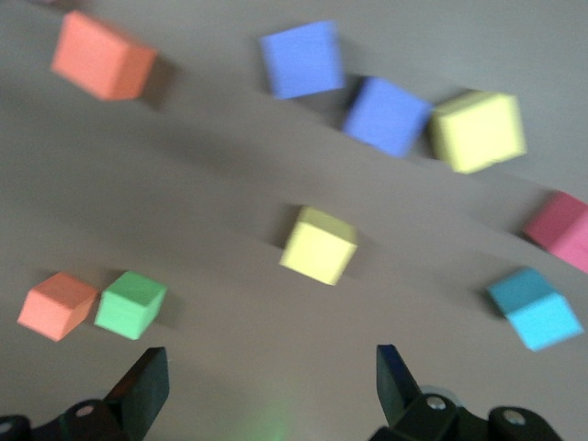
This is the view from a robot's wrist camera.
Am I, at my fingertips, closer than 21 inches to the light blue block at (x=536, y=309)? yes
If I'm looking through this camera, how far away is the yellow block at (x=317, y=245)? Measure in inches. 15.8
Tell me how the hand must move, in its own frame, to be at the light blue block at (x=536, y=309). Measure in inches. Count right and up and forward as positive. +11.1, -2.6, +8.8
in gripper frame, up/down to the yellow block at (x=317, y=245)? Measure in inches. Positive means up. +0.2
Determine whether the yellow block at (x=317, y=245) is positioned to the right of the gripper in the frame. yes
